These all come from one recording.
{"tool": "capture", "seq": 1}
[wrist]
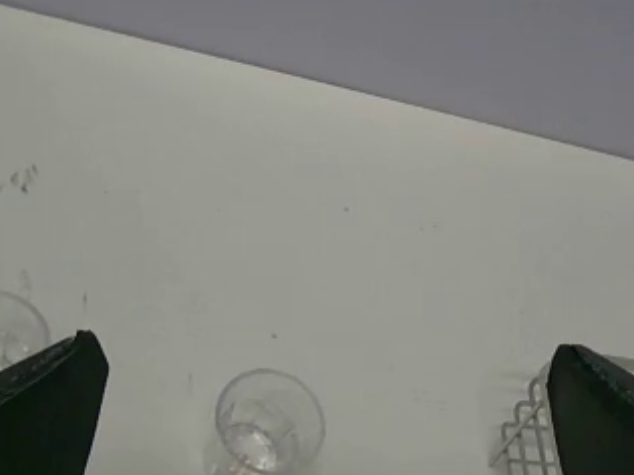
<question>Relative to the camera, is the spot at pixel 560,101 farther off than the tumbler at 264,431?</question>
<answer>Yep</answer>
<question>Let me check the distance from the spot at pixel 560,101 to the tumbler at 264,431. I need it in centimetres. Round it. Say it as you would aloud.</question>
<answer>Forty-six centimetres</answer>
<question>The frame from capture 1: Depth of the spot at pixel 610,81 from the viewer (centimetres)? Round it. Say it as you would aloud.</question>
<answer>Seventy-five centimetres</answer>
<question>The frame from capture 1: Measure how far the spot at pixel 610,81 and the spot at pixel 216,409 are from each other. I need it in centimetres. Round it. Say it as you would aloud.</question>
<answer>Fifty centimetres</answer>
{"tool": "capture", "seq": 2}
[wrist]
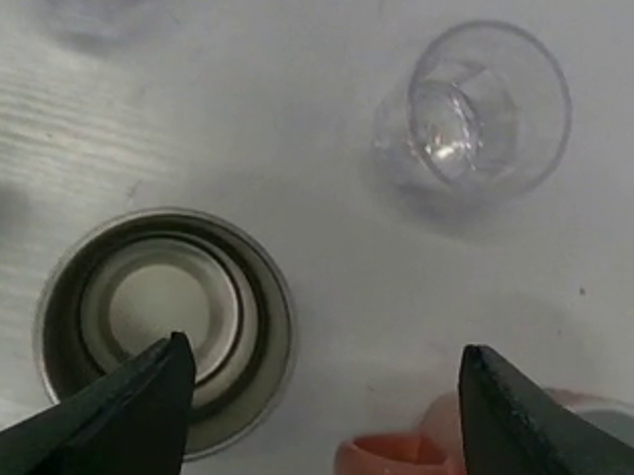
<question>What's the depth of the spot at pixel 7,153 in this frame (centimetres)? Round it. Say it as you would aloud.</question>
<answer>Thirty-one centimetres</answer>
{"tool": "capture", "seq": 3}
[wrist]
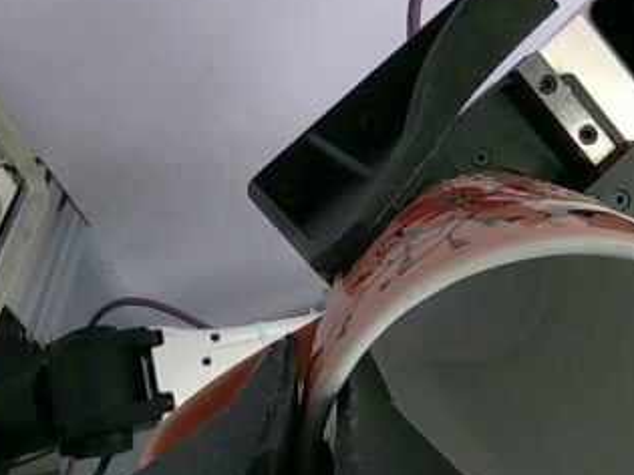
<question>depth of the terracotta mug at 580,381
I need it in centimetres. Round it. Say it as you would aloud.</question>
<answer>Eighteen centimetres</answer>
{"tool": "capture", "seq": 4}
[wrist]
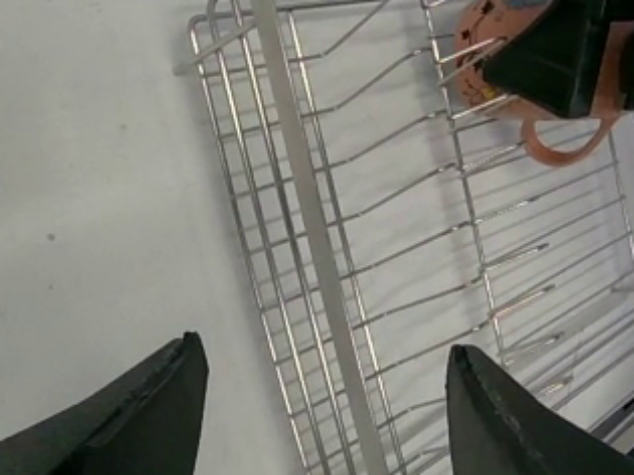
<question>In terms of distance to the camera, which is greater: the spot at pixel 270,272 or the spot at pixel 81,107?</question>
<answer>The spot at pixel 270,272</answer>
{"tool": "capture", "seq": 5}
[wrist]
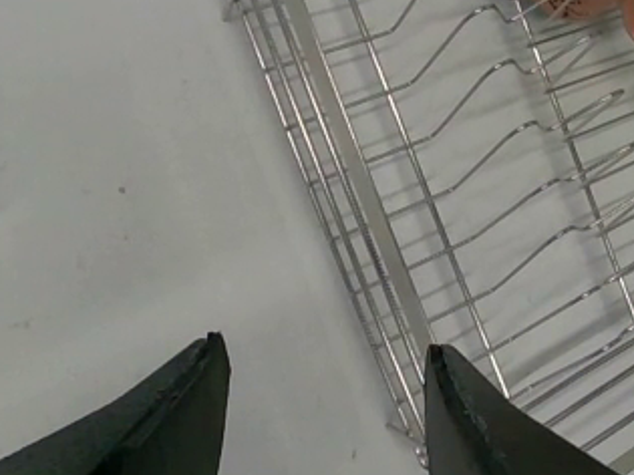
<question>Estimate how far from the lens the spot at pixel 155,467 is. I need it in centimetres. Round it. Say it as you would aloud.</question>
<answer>Ten centimetres</answer>
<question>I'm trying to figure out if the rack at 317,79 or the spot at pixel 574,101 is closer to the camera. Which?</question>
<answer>The rack at 317,79</answer>
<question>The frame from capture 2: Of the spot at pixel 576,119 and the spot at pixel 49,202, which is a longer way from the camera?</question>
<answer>The spot at pixel 576,119</answer>
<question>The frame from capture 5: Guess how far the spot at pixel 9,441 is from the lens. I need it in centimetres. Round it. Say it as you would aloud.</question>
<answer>Thirty-five centimetres</answer>
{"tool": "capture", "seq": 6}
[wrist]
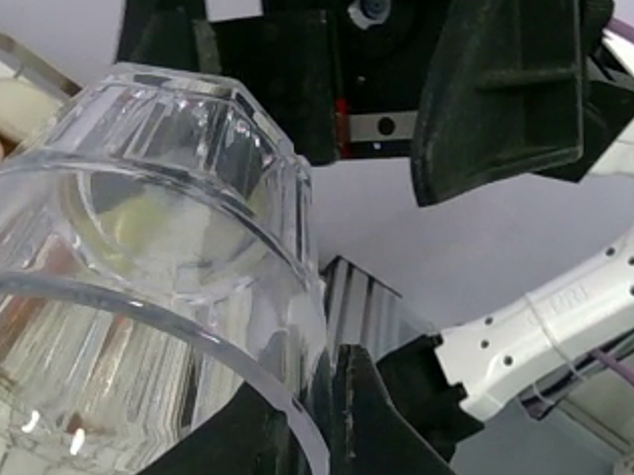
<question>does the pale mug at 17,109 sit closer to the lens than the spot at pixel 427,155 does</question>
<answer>Nope</answer>
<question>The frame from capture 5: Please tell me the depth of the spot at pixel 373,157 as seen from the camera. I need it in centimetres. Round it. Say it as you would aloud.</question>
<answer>Forty-three centimetres</answer>
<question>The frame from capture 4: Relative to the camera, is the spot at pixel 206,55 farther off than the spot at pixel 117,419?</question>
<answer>Yep</answer>
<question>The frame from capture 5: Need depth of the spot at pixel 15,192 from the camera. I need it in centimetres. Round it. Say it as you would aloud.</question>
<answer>Thirty-six centimetres</answer>
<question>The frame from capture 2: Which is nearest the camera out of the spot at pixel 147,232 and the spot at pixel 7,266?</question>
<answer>The spot at pixel 147,232</answer>
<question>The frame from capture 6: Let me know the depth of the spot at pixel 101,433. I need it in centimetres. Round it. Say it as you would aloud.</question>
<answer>Sixteen centimetres</answer>
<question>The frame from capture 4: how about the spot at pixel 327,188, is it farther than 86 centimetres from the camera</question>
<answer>Nope</answer>
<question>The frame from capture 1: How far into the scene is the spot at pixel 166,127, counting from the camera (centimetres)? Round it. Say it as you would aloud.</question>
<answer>Sixty-three centimetres</answer>
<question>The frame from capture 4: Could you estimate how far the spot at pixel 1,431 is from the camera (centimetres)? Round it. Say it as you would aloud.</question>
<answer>Thirty-four centimetres</answer>
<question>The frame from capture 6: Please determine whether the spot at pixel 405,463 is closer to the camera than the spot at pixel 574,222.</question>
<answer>Yep</answer>
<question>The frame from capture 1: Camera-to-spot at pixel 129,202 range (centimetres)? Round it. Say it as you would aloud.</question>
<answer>Fifty-eight centimetres</answer>
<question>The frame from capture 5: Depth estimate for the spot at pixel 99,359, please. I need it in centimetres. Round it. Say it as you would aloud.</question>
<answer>Thirty-seven centimetres</answer>
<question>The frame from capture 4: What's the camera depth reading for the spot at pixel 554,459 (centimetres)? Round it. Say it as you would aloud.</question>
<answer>Nine centimetres</answer>
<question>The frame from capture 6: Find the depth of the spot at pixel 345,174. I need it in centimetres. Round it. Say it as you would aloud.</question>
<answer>Eighty-three centimetres</answer>
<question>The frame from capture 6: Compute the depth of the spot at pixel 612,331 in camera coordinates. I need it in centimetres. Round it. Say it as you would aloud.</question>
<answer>Fifty-four centimetres</answer>
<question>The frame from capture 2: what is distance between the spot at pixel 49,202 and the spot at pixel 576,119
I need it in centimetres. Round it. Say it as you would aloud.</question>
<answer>Twenty-four centimetres</answer>
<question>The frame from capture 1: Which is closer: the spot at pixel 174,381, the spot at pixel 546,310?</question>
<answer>The spot at pixel 174,381</answer>
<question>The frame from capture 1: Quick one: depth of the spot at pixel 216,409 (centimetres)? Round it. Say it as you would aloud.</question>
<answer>Fifty centimetres</answer>
